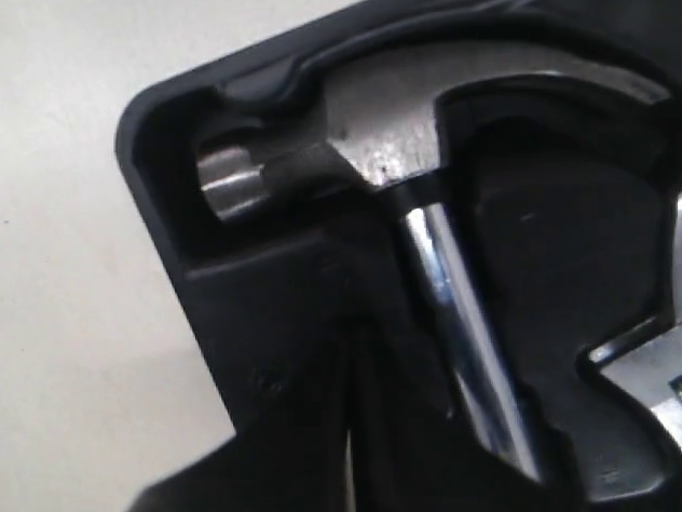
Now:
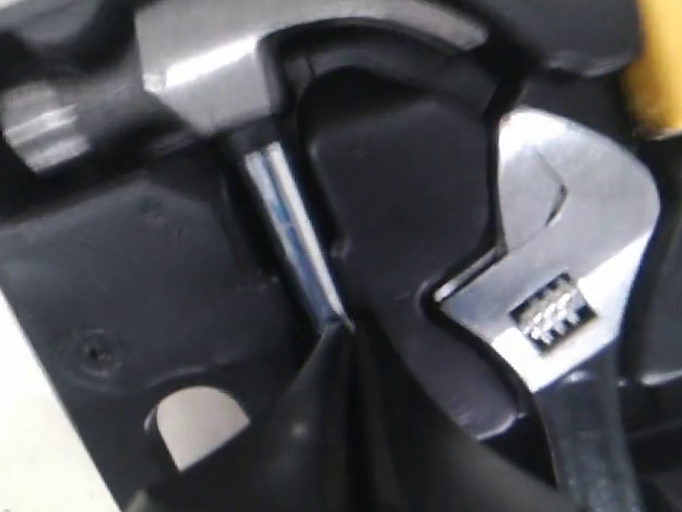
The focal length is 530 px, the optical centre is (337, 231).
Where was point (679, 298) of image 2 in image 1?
out of view
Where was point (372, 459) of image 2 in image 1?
on the gripper
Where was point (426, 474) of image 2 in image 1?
on the gripper
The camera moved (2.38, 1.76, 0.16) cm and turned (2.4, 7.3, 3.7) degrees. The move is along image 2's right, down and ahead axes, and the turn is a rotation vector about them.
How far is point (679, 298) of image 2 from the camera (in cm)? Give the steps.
Match in image 1: out of view, so can't triangulate
Depth ≈ 11.8 cm
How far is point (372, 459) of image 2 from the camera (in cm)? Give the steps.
Match in image 1: it moves with the camera, so can't triangulate
Depth ≈ 6.7 cm
